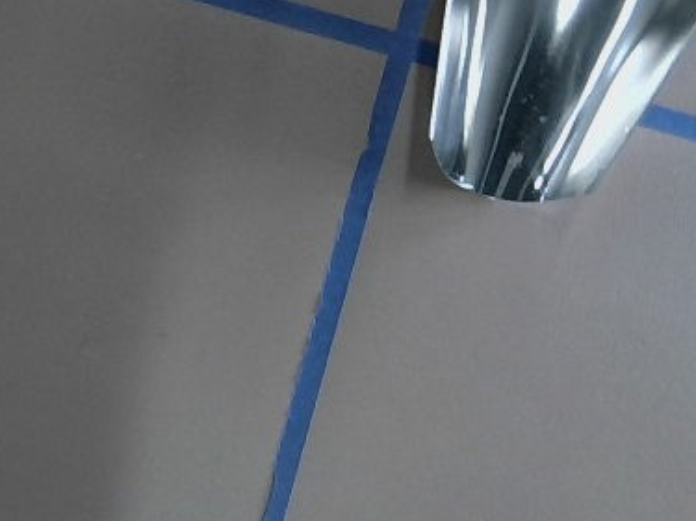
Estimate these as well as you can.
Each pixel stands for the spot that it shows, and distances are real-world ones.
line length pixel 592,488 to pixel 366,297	125 mm
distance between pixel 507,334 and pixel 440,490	70 mm
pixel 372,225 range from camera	349 mm
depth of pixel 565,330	361 mm
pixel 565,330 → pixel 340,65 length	142 mm
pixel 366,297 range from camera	351 mm
